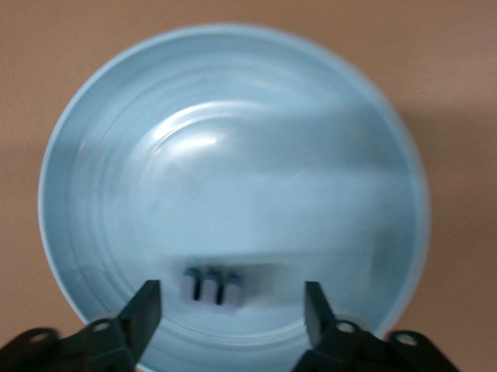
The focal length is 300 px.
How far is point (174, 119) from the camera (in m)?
0.167
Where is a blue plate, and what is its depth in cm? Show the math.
Pixel: (101, 155)
Opposite edges: (39, 198), (428, 198)
Apparent span = 428 - 39 = 389 px
Real span ~ 21.5 cm
Depth = focal length * real span / apparent span = 300 * 21.5 / 389 = 16.6 cm
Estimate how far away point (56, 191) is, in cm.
16.5
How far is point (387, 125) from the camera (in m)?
0.136
